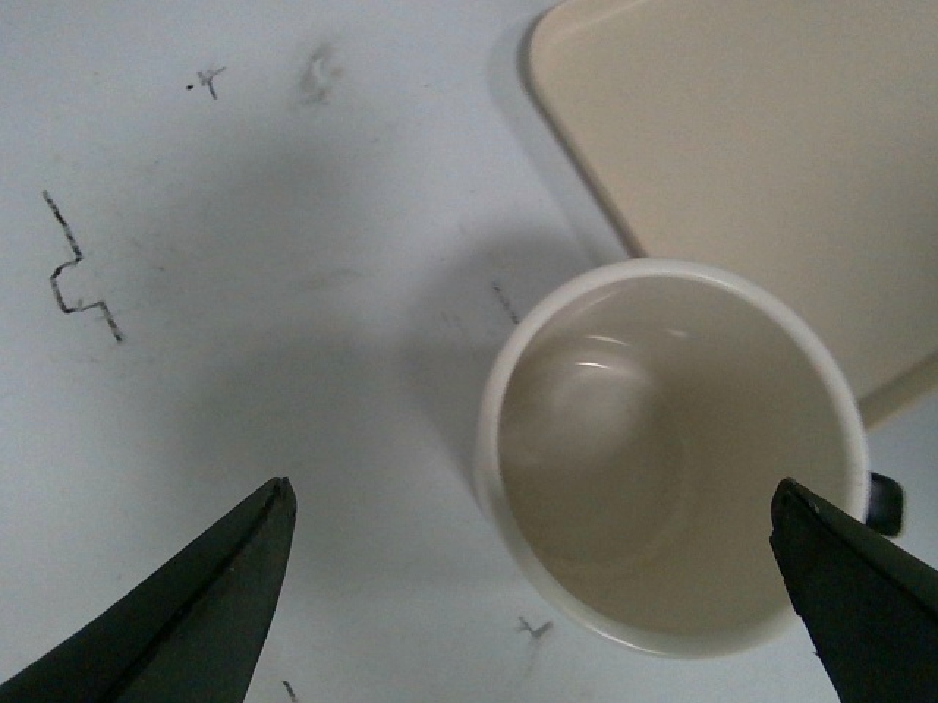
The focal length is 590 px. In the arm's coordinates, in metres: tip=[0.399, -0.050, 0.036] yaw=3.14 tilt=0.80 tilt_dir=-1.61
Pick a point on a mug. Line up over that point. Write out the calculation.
Mug: pixel (655, 396)
Going straight down, the gripper lands at: (495, 494)
Error right in the image ~ 0.070 m
Error up in the image ~ 0.042 m
Image right, in the arm's axes = (cos(yaw), sin(yaw)) = (cos(3.14), sin(3.14)) = (-1.000, 0.002)
Image up, in the arm's axes = (-sin(yaw), cos(yaw)) = (-0.002, -1.000)
Move = error right * image right + error up * image up = 0.070 * (-1.000, 0.002) + 0.042 * (-0.002, -1.000) = (-0.070, -0.042) m
Target = tip + move = (0.399, -0.050) + (-0.070, -0.042) = (0.329, -0.092) m
Distance to move = sqrt((-0.070)**2 + (-0.042)**2) = 0.082 m
Already lined up (within 0.02 m)? 0.082 >= 0.02, so no
